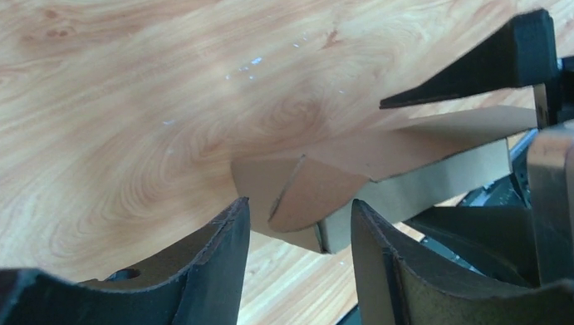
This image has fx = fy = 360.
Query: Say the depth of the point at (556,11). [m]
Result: 0.494 m.
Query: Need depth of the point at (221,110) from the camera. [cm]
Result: 25.1 cm.
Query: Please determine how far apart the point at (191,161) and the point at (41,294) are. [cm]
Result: 20.8 cm.
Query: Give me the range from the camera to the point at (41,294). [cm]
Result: 3.5 cm.
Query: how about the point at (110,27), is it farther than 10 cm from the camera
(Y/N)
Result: Y.
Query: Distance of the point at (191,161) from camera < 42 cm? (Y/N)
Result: Y.
